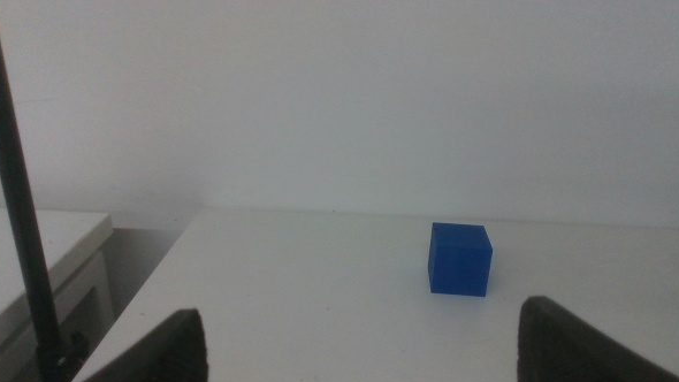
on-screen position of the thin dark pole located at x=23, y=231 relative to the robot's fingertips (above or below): above
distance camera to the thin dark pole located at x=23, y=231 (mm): 438
